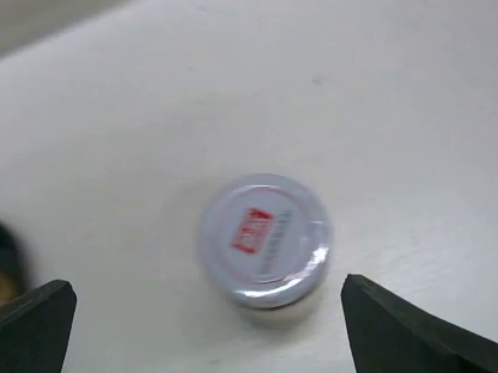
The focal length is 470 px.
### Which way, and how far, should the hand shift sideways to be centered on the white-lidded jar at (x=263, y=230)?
Right: 24 mm

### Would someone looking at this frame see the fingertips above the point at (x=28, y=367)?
Yes

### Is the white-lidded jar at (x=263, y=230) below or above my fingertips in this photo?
Above

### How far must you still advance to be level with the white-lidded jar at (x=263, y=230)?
55 mm

